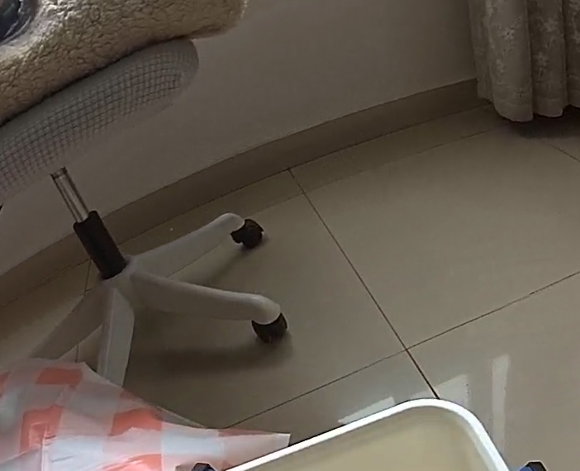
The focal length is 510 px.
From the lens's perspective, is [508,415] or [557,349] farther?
[557,349]

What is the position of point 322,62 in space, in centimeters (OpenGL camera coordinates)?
(7.2, 45.9, -129.1)

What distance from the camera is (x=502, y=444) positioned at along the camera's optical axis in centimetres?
55.6

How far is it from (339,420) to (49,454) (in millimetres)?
402

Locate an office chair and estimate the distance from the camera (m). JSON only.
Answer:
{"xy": [74, 120], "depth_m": 0.512}

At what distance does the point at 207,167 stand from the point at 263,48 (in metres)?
0.343

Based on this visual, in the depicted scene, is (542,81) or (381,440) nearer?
(381,440)

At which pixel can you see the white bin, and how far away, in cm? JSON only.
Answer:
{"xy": [454, 434], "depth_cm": 32.4}

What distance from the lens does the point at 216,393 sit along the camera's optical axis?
0.779 m

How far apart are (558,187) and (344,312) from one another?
0.547 m

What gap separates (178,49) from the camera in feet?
1.866

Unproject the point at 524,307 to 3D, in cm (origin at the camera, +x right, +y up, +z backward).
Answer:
(36.4, -10.4, -73.2)

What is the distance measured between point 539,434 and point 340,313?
1.285ft

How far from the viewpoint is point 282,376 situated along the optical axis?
769 millimetres

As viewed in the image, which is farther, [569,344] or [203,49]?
[203,49]

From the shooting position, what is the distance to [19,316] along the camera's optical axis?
1.265 m

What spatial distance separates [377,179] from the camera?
1.189 meters

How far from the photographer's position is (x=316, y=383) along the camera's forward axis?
73.7 centimetres

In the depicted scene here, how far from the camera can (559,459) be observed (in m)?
0.510
